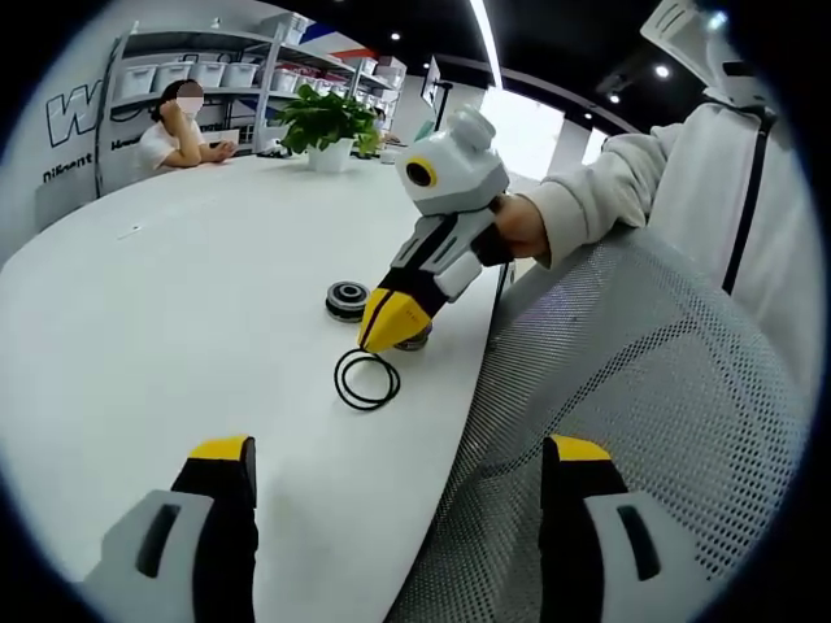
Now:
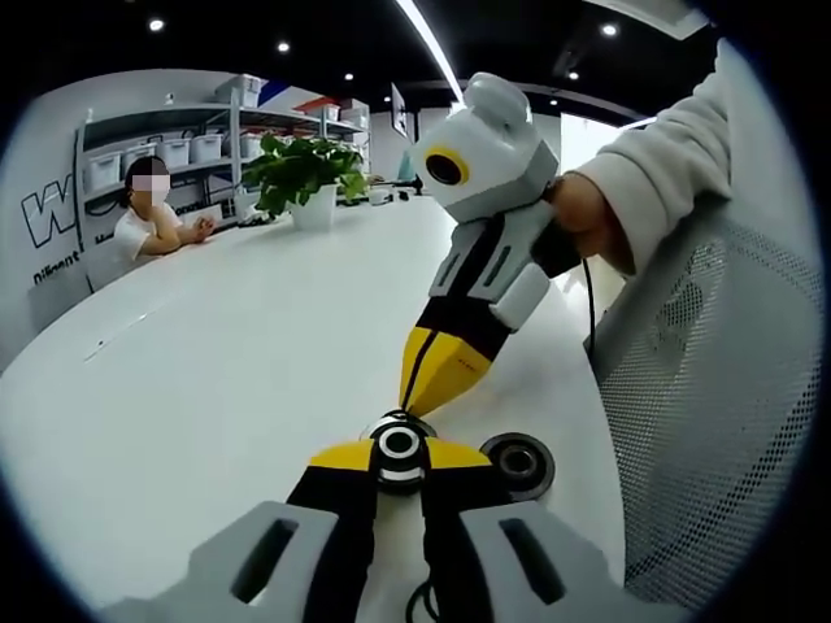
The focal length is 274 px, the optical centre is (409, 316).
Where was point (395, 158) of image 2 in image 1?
[416, 124]
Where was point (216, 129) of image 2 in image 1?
[252, 57]
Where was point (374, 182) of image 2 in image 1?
[390, 141]
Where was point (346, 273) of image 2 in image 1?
[344, 211]
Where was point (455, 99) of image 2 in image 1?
[493, 83]
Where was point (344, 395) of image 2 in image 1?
[326, 276]
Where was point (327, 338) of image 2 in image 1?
[322, 247]
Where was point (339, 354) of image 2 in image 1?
[328, 257]
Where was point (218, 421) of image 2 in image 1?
[242, 278]
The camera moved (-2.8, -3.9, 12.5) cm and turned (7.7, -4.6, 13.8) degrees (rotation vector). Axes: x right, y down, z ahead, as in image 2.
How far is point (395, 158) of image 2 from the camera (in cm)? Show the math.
Same point in image 1: (416, 124)
Lens distortion: too large to triangulate
Depth ≈ 491.6 cm
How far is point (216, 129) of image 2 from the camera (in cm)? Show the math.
Same point in image 1: (252, 57)
Lens distortion: too large to triangulate
Depth ≈ 182.6 cm
